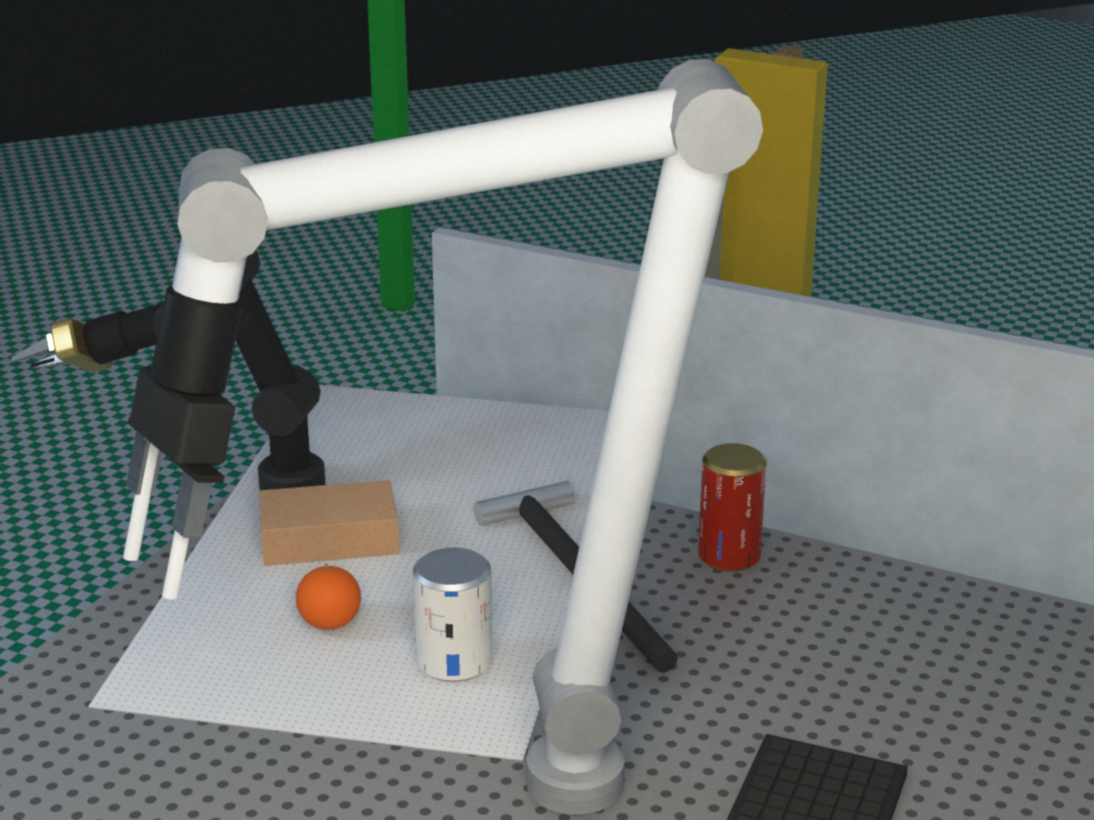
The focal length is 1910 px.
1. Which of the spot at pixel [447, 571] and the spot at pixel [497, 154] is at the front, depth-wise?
The spot at pixel [497, 154]
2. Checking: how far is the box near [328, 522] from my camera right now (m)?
2.00 metres
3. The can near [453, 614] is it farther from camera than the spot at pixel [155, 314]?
No
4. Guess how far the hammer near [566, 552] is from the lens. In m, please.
1.99 metres
